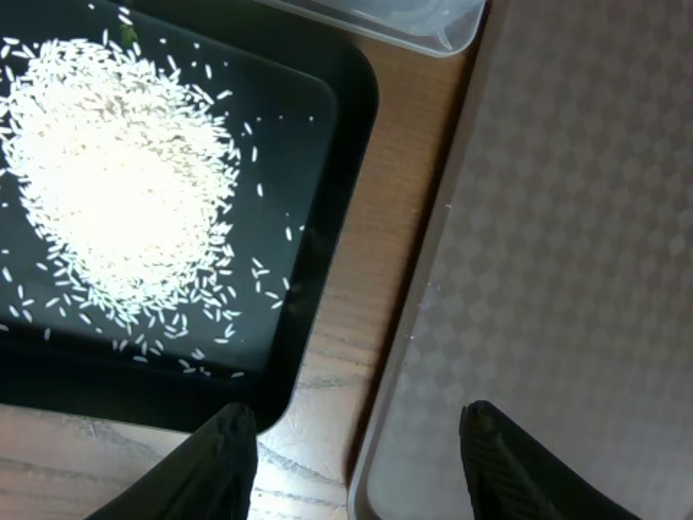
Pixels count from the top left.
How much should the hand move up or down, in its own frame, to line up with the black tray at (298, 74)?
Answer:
2.1 inches up
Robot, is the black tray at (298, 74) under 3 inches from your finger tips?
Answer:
No
